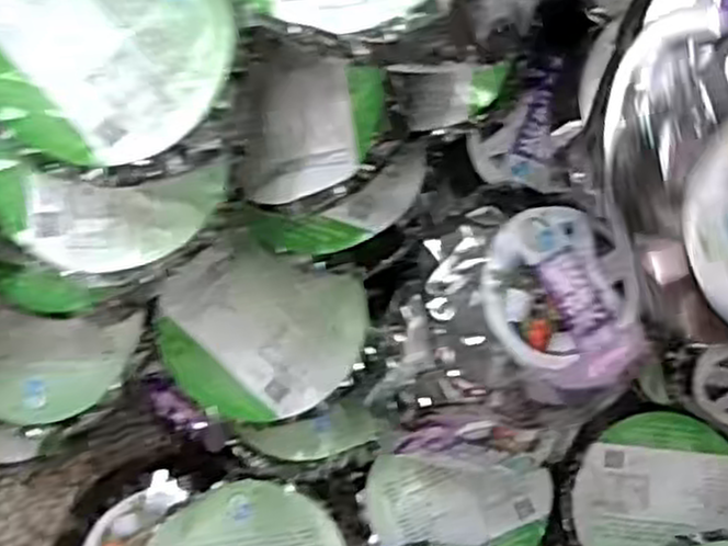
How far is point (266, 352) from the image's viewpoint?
2.180ft

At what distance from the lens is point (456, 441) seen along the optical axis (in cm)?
61.0

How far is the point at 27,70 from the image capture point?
0.549 meters

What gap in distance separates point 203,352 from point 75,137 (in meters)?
0.200

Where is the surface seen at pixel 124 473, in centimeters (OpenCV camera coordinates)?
(-19.7, 17.1, 76.3)

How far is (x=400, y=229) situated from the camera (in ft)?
2.106

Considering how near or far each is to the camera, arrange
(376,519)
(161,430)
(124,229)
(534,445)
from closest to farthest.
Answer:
(124,229), (534,445), (376,519), (161,430)

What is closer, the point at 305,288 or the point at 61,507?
the point at 305,288

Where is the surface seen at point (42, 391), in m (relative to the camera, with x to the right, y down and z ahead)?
(-0.231, 0.089, 0.677)

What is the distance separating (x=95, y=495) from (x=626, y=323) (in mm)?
487

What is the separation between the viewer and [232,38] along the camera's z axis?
0.543m

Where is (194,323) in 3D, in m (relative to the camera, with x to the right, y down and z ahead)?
(-0.123, 0.039, 0.674)

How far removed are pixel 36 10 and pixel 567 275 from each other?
35.5 centimetres

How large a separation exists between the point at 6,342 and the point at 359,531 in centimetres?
31.0

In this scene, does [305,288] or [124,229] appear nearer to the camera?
[124,229]

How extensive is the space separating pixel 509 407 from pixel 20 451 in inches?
18.34

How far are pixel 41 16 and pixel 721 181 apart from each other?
1.333 feet

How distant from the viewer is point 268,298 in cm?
68.1

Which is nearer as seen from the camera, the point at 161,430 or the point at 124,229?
the point at 124,229

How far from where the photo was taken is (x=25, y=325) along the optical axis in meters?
0.694

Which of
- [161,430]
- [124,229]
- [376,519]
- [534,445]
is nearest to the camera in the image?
[124,229]

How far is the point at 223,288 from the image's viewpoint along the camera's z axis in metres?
0.684

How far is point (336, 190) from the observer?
60.1 centimetres
